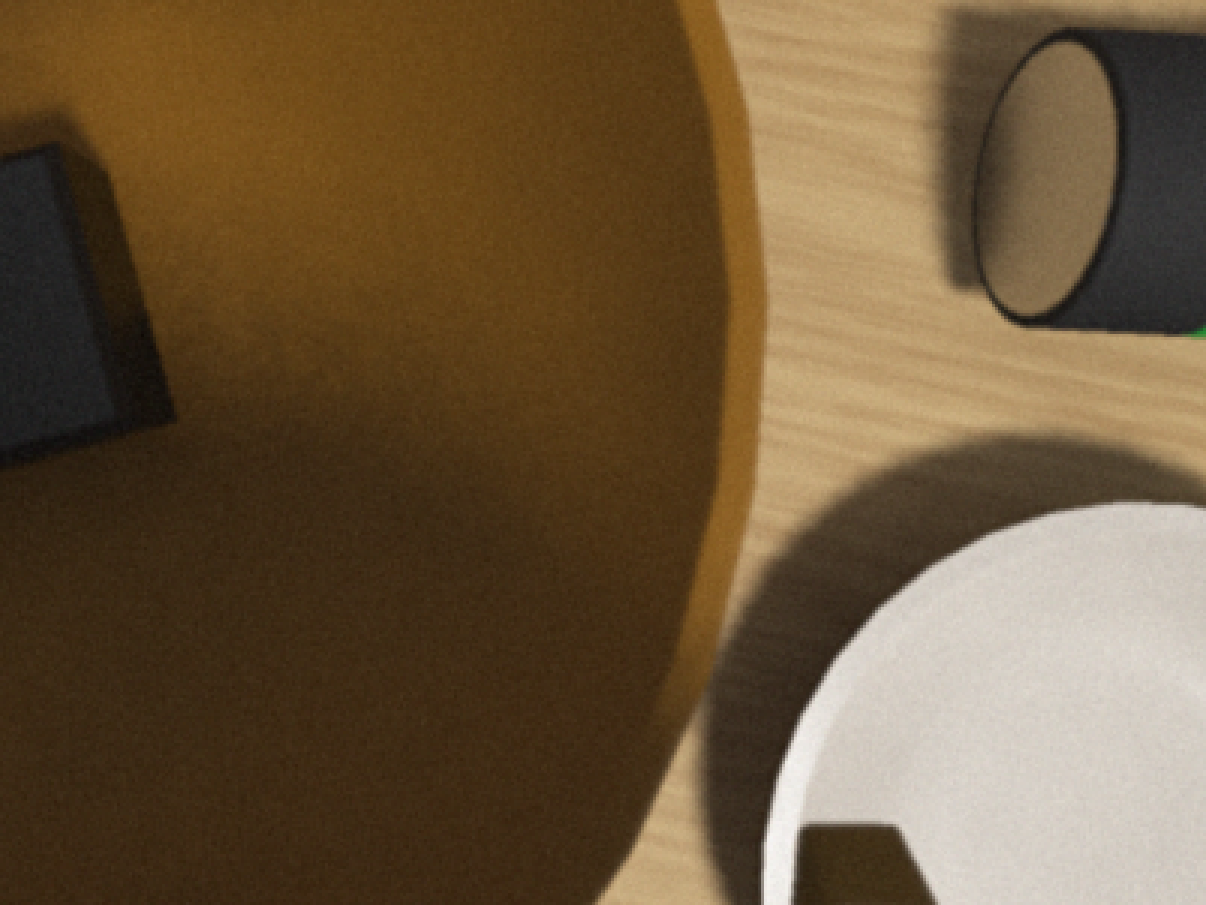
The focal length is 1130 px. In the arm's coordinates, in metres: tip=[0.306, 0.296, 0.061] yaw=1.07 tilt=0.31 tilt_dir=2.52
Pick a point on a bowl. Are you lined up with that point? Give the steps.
Bowl: at (353, 278)
Spot straight below the gripper: (382, 865)
Error right in the image ≈ -0.006 m
Error up in the image ≈ 0.058 m
Image right, in the arm's axes = (cos(yaw), sin(yaw)) = (cos(1.07), sin(1.07)) = (0.480, 0.877)
Image up, in the arm's axes = (-sin(yaw), cos(yaw)) = (-0.877, 0.480)
Move = error right * image right + error up * image up = -0.006 * (0.480, 0.877) + 0.058 * (-0.877, 0.480) = (-0.054, 0.023) m
Goal = tip + move = (0.306, 0.296) + (-0.054, 0.023) = (0.252, 0.319) m
Length of the move = sqrt((-0.054)^2 + 0.023^2) = 0.059 m
Lined up (within 0.02 m)? 0.059 >= 0.02, so no
